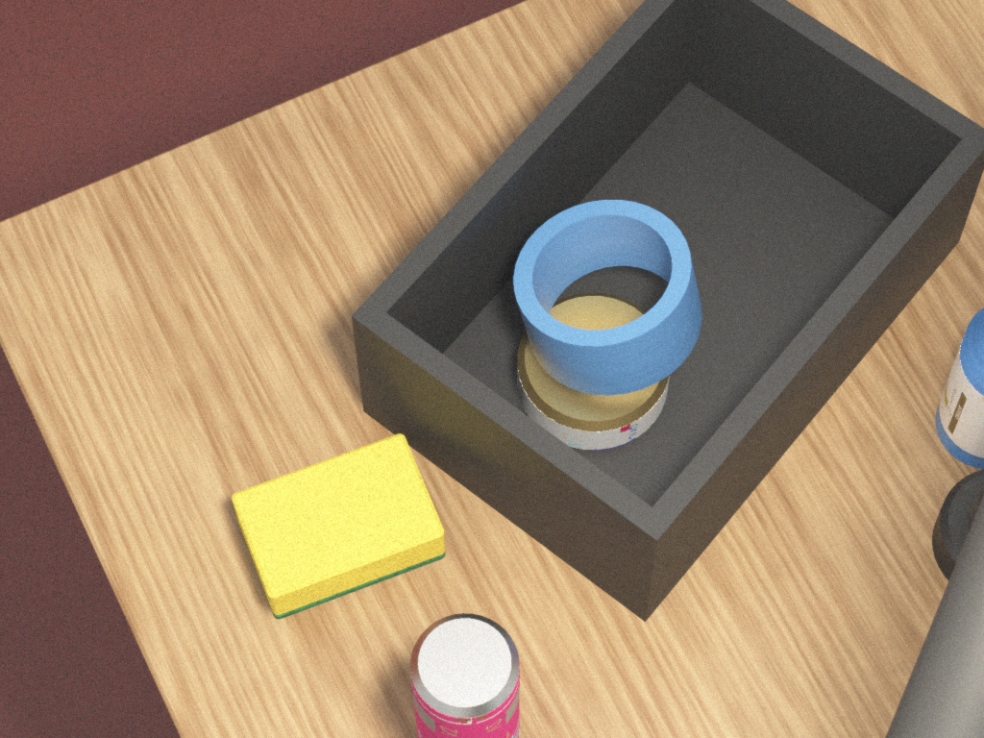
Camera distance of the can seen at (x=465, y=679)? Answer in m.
1.20
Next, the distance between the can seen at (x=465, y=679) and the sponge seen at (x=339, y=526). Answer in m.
0.17
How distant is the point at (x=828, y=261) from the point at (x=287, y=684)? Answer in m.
0.40
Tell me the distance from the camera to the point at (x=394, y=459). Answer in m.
1.35
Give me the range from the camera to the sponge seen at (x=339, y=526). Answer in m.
1.34
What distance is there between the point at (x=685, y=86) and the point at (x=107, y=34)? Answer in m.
0.97
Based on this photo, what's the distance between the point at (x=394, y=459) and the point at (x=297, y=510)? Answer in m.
0.06
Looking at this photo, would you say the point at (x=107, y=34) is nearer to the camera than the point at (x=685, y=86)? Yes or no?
no
